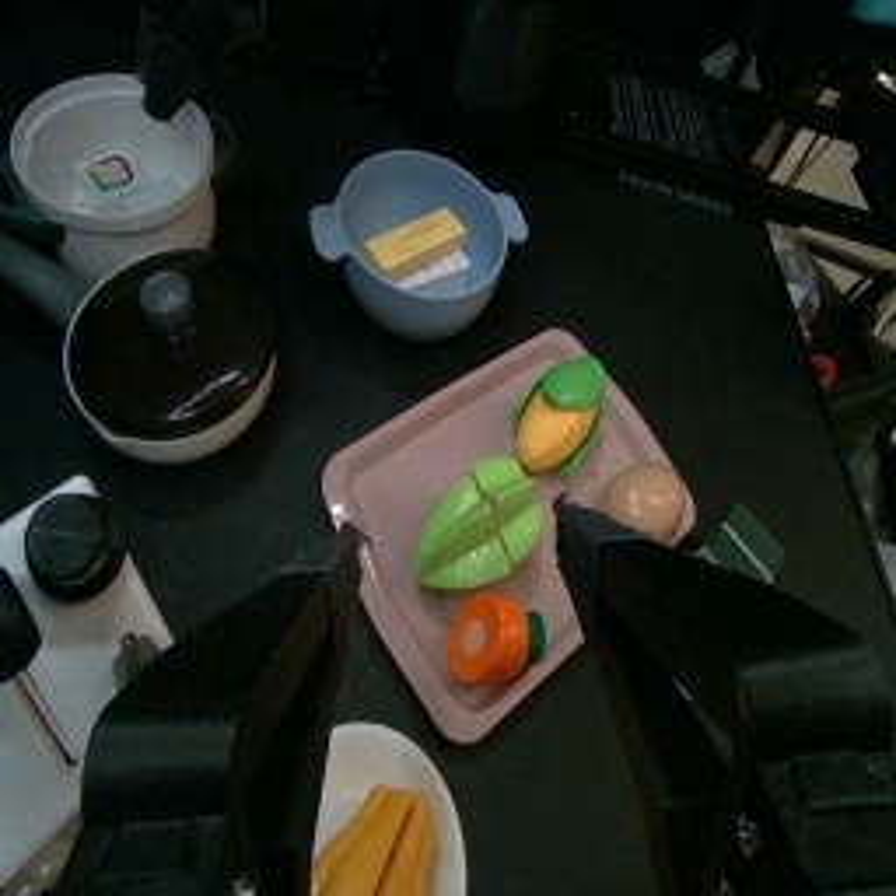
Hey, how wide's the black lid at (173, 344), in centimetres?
12.0 cm
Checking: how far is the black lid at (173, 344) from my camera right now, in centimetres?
33.8 cm
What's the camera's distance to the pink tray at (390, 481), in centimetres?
36.6 cm
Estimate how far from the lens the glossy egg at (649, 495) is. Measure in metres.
0.374 m
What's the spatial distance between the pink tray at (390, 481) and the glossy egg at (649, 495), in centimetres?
17.8 cm
